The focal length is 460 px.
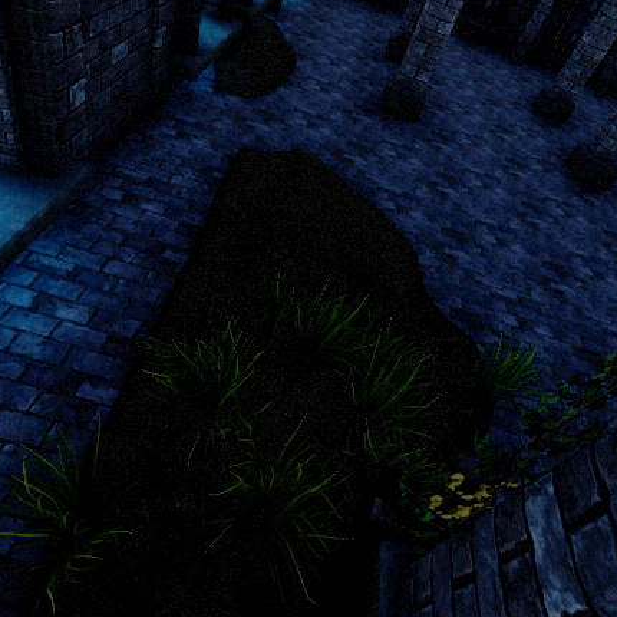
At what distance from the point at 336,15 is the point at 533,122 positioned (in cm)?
586

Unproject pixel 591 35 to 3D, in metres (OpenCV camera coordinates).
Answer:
(6.22, -6.00, 9.07)

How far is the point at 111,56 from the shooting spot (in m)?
4.39

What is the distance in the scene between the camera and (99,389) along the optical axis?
3435 millimetres

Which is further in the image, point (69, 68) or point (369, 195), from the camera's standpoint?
point (369, 195)

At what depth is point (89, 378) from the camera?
3.47m

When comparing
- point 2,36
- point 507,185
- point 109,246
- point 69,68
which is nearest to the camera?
point 2,36

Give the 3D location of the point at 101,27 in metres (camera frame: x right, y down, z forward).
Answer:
(-1.90, -2.59, 4.03)

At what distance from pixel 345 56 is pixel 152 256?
24.4 feet

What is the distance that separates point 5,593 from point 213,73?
6895 mm

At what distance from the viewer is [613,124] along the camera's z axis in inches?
303

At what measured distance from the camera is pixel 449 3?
6.57 metres

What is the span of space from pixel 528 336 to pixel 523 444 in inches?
55.2

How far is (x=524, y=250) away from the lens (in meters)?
6.19

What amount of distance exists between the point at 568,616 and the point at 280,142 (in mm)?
5944

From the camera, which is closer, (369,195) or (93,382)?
(93,382)

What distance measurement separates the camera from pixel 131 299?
3.98 m

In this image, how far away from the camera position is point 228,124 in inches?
245

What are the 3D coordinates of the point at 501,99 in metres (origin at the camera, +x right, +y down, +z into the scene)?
(4.73, -5.13, 10.44)

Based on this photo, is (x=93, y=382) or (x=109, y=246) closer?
(x=93, y=382)

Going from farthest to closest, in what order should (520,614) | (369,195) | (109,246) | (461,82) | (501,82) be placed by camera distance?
(501,82) > (461,82) > (369,195) > (109,246) > (520,614)

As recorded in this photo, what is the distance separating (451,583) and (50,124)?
383cm

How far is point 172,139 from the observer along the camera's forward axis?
563 centimetres
